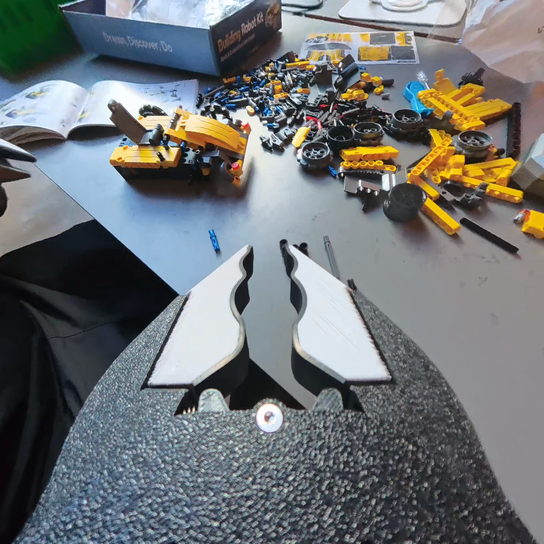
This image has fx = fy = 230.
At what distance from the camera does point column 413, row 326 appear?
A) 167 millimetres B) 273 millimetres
A
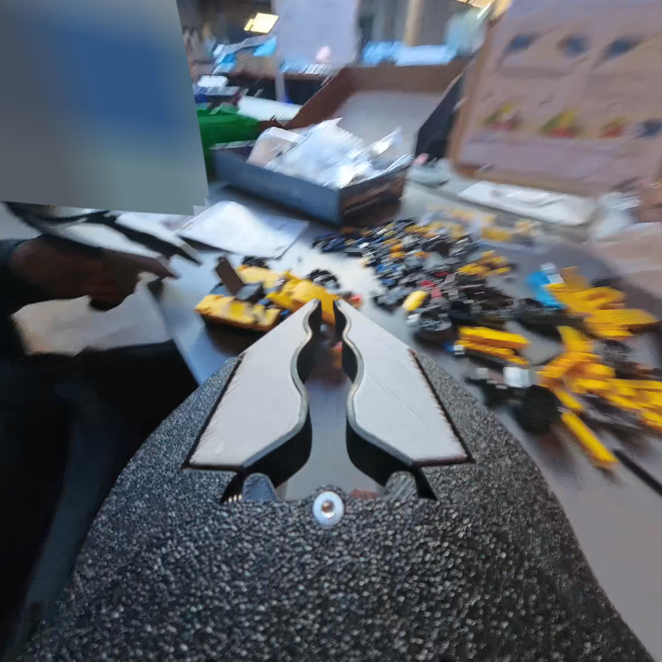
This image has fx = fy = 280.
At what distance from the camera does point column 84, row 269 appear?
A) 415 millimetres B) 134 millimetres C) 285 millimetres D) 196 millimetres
C
